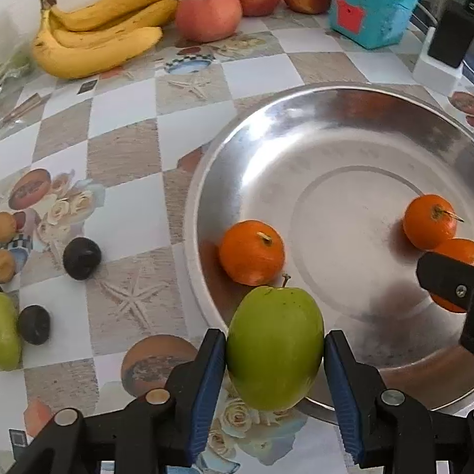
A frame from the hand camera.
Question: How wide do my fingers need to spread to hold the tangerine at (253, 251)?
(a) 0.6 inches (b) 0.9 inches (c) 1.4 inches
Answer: c

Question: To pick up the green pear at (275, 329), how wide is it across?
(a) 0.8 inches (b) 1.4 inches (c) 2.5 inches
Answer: b

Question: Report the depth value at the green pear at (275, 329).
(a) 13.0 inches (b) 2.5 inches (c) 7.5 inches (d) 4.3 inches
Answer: d

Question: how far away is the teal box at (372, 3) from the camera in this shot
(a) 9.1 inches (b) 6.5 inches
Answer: a

